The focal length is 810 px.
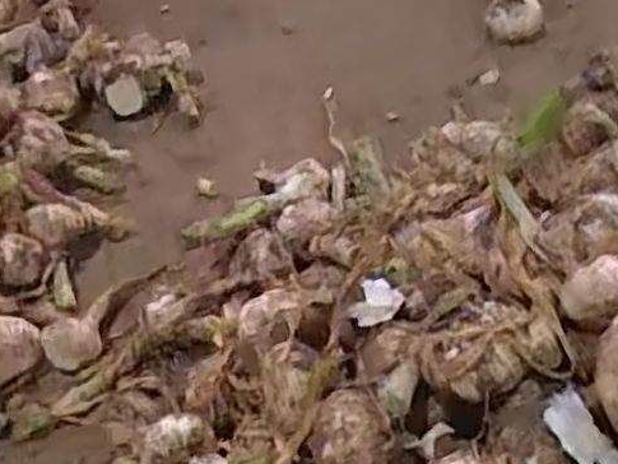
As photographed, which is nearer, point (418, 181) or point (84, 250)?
point (418, 181)

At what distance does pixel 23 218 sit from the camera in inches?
25.47

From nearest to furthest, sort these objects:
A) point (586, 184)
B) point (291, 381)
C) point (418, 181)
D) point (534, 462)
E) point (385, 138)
point (534, 462) < point (291, 381) < point (586, 184) < point (418, 181) < point (385, 138)

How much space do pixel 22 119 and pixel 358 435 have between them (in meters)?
0.493

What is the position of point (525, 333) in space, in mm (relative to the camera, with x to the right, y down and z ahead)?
(99, 46, 373)

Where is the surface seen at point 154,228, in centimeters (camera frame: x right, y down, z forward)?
(-13.2, -0.3, 69.8)

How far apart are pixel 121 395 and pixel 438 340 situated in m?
0.282

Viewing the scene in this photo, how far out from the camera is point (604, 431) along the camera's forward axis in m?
0.371

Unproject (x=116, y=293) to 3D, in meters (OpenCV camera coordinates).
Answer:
(-0.153, 0.049, 0.647)

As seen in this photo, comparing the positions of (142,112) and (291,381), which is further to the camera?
(142,112)

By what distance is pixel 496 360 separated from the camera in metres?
0.363

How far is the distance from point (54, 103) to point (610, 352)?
1.918 feet

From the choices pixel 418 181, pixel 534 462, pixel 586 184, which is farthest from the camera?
pixel 418 181

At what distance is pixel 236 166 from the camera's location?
77.7 centimetres

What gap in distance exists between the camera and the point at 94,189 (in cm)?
75.0

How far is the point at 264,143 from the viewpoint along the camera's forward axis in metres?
0.784

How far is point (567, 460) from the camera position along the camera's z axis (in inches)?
13.96

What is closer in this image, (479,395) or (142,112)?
(479,395)

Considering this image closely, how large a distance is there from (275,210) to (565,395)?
30.4 cm

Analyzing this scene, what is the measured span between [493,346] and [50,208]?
42.5 centimetres

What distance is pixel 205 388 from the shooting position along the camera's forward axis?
1.735 ft

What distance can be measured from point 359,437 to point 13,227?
0.370 meters

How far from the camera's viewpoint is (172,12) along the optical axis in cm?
99.9
